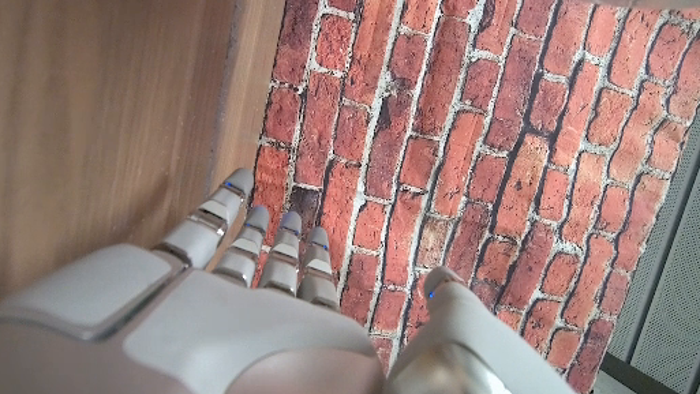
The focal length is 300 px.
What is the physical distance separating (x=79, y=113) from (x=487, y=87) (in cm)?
61.9

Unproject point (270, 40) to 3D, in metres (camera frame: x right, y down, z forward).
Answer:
(-0.119, -0.213, 0.450)

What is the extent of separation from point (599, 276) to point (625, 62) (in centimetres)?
38.4

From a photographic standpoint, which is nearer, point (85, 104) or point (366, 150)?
point (85, 104)

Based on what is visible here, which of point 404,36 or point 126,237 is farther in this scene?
point 404,36

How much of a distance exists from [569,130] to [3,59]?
753 millimetres

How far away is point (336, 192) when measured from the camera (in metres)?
0.568

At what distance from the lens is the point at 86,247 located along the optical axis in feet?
0.390

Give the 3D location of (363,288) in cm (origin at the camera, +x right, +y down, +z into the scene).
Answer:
(2.4, 16.5, 58.5)

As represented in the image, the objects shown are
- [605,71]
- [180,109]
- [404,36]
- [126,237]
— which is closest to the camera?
[126,237]

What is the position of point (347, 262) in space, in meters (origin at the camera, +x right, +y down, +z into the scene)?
(-0.008, 0.117, 0.576)

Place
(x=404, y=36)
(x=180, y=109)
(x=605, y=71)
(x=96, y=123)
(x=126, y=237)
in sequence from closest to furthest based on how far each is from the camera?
(x=96, y=123) < (x=126, y=237) < (x=180, y=109) < (x=404, y=36) < (x=605, y=71)

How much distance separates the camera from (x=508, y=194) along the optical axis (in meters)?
0.623

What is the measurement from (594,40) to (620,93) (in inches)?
4.23

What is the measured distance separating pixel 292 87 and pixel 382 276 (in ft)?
1.198

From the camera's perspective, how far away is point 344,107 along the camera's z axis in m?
0.559

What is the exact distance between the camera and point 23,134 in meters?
0.083

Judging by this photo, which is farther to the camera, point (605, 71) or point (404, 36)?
point (605, 71)

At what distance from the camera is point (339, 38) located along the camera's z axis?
54.7 cm

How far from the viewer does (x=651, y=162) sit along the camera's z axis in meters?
0.666

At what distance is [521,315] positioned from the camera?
0.666 meters

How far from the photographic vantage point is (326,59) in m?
0.545

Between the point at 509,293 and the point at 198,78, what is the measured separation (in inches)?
26.72
